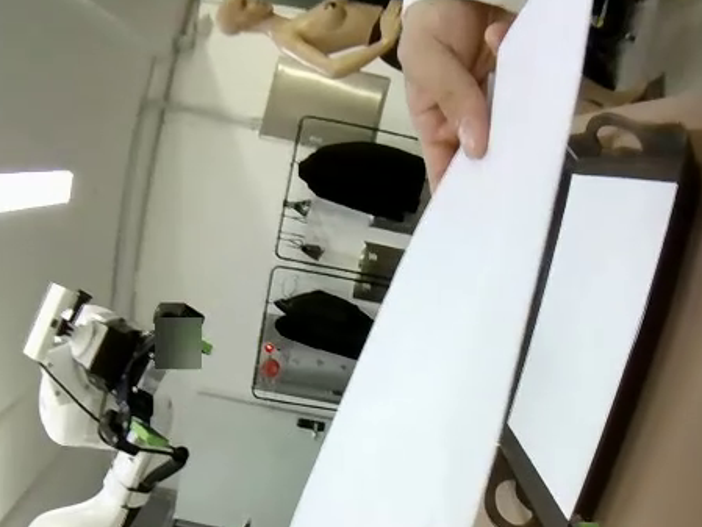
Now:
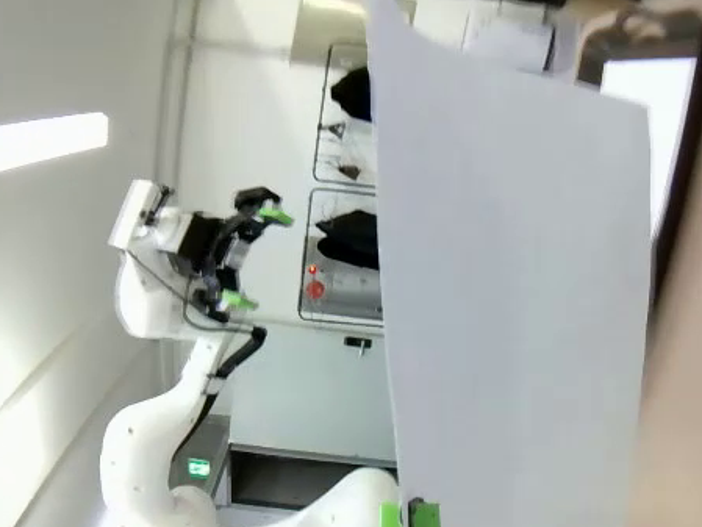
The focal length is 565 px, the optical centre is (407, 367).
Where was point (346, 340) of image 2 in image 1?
[299, 421]
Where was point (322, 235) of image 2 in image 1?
[281, 313]
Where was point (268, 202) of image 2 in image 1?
[187, 321]
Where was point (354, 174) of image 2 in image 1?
[316, 254]
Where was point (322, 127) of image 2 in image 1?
[288, 204]
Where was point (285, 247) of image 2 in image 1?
[244, 321]
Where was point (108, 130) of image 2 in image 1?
[72, 187]
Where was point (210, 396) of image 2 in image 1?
[132, 509]
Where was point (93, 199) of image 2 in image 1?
[51, 258]
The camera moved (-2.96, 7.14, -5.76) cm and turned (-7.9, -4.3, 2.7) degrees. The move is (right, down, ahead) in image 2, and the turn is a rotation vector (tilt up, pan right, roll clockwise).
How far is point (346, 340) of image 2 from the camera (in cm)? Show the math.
Match in image 1: (299, 421)
Lens distortion: small
With the camera's turn undone = (299, 421) rotated by (7.9, 4.3, -2.7) degrees = (344, 347)
Shift in y = 347 - 340 = 7 px, too small to triangulate
Depth ~ 470.0 cm
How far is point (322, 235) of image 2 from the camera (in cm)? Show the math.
Match in image 1: (281, 313)
Lens distortion: small
With the camera's turn undone = (281, 313) rotated by (7.9, 4.3, -2.7) degrees = (318, 239)
Shift in x = 318 - 322 = -4 px, too small to triangulate
Depth ~ 428.9 cm
